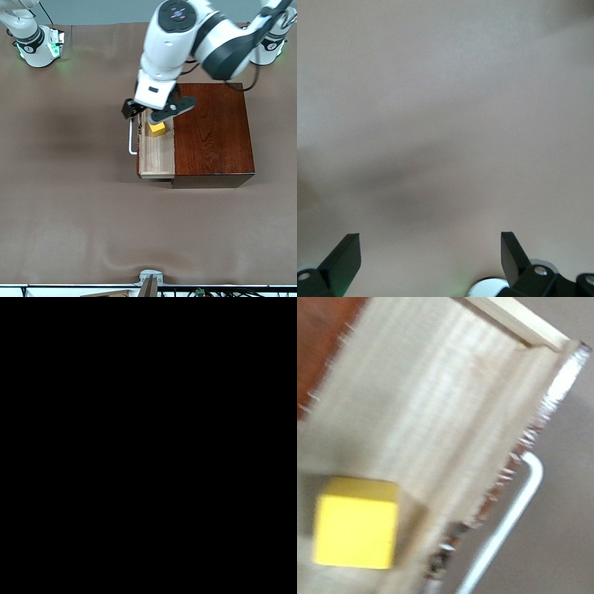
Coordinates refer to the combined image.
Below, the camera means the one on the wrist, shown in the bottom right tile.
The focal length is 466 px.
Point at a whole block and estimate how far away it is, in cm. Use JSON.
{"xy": [356, 524], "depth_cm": 32.4}
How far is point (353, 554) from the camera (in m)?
0.33
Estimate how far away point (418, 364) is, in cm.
34.5
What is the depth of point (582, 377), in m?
0.49
